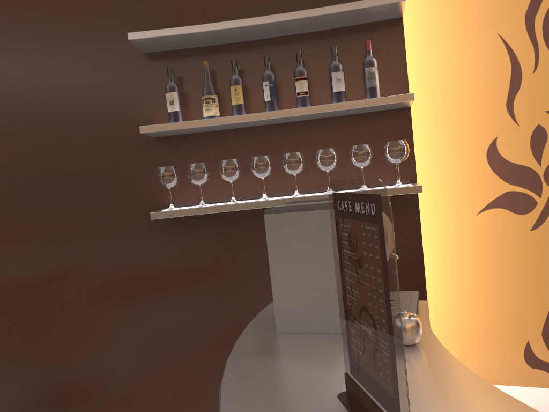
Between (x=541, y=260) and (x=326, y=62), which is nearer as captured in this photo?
(x=326, y=62)

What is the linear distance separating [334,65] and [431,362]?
1.64 metres

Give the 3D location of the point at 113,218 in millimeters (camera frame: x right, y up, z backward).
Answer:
(-868, -68, -2563)

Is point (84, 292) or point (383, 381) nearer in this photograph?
point (383, 381)

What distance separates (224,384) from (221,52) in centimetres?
192

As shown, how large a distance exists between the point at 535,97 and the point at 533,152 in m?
0.33

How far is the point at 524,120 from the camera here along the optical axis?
2909 mm

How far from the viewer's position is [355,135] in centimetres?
247

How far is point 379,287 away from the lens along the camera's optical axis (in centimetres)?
71

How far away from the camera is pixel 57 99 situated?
2501mm

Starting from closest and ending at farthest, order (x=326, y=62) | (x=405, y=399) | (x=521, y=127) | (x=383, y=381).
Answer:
(x=405, y=399)
(x=383, y=381)
(x=326, y=62)
(x=521, y=127)

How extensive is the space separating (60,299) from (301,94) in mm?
1677

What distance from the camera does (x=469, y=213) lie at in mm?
3080

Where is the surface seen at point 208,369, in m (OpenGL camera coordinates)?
(-0.36, -0.91, -2.64)

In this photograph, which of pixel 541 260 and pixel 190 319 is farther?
pixel 541 260

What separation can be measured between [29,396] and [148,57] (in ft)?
6.32

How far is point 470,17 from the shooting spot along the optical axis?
2962mm

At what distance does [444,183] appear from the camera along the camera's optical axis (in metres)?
3.12

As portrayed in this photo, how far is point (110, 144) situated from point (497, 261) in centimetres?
246

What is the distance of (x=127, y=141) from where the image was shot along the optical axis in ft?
8.34

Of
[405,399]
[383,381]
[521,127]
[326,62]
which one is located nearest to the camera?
[405,399]

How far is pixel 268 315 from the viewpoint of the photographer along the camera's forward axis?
1476mm

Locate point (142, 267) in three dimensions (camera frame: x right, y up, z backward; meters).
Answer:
(-0.72, -0.34, -2.59)
